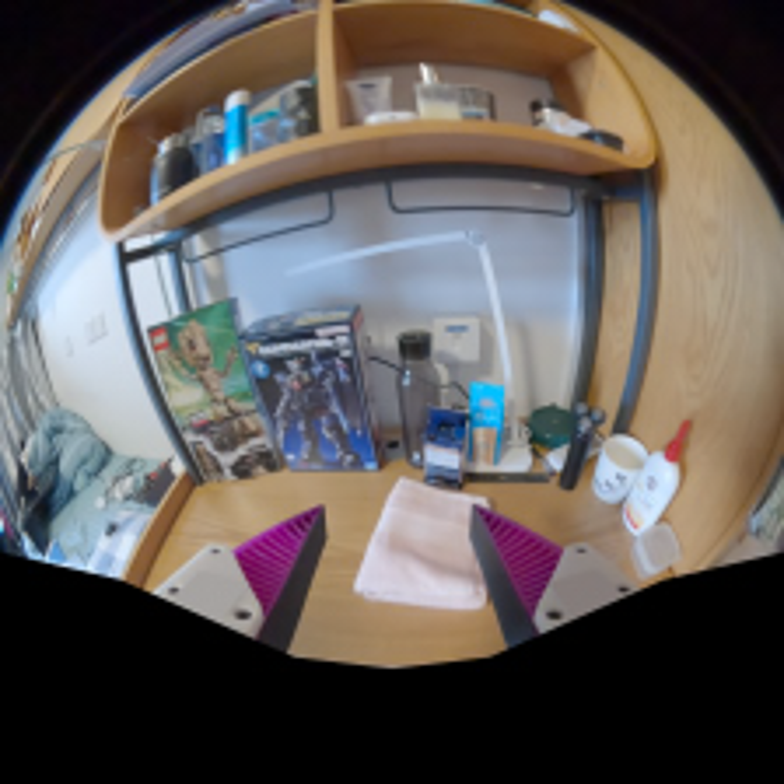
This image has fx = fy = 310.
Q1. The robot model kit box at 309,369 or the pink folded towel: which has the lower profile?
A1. It's the pink folded towel.

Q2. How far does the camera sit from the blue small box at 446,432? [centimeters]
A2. I'd say 48.9 cm.

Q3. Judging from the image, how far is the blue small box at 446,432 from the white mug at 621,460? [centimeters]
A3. Straight line: 31.1 cm.

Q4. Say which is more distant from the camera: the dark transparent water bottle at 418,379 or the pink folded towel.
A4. My answer is the dark transparent water bottle.

